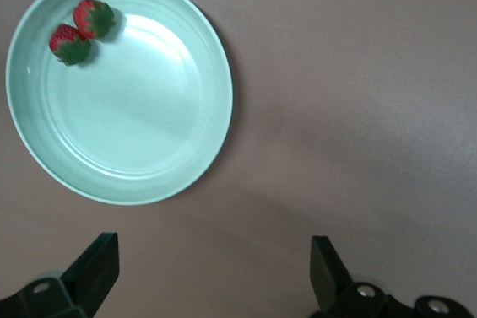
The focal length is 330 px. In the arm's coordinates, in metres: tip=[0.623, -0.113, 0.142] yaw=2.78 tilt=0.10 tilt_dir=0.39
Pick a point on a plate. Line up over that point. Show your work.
Plate: at (132, 126)
Where the gripper would land: (235, 172)
Gap right in the picture ≈ -0.095 m
Gap up in the picture ≈ 0.044 m
Picture right, in the arm's axes = (cos(yaw), sin(yaw)) = (cos(2.78), sin(2.78)) = (-0.935, 0.354)
Picture up, in the arm's axes = (-sin(yaw), cos(yaw)) = (-0.354, -0.935)
Move = gap right · picture right + gap up · picture up = -0.095 · (-0.935, 0.354) + 0.044 · (-0.354, -0.935) = (0.073, -0.075) m
New position = tip + move = (0.623, -0.113) + (0.073, -0.075) = (0.696, -0.188) m
Length of the move = √(0.073² + (-0.075)²) = 0.105 m
Lined up before the move (within 0.02 m)? 0.105 ≥ 0.02, so no
